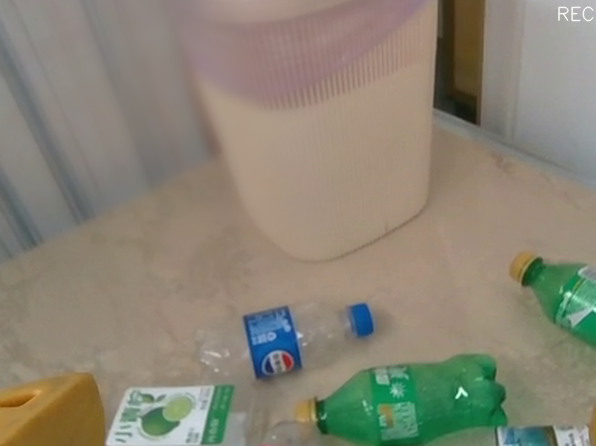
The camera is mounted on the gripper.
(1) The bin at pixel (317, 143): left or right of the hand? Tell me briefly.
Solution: I'm going with left.
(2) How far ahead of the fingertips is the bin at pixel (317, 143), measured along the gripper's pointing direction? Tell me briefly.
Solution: 0.424 meters.
